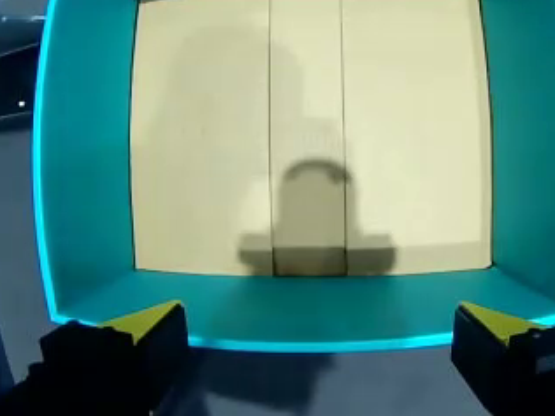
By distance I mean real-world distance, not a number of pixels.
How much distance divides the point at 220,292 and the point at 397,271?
161 mm

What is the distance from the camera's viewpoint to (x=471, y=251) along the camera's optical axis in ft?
1.049

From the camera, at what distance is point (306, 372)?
35.5 centimetres

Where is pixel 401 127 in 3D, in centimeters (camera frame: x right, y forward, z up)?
(11.1, 31.7, 7.3)

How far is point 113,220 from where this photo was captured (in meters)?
0.328

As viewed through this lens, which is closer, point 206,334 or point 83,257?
point 206,334

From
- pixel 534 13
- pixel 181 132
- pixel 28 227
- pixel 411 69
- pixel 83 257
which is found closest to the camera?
pixel 534 13

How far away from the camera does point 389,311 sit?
24.2 cm

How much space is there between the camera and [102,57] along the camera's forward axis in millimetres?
289

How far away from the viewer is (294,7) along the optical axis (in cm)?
31.6

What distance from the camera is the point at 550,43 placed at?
7.40 inches

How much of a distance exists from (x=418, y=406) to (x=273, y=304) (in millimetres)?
225

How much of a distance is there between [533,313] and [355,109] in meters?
0.226

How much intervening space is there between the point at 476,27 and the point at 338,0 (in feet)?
0.463

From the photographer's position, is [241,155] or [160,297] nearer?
[160,297]

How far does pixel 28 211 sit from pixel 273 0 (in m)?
0.367

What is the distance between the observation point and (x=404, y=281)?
30.6 cm

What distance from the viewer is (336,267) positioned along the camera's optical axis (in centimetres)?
33.7

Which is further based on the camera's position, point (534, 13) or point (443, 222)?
point (443, 222)

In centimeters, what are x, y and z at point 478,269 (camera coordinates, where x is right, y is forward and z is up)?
(19.0, 31.6, -6.3)

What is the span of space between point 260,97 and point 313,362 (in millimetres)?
263

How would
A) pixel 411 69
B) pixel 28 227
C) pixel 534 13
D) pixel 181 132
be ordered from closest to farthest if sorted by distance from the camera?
pixel 534 13
pixel 411 69
pixel 181 132
pixel 28 227

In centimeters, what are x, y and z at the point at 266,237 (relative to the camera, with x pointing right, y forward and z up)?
(-1.1, 34.3, -2.7)
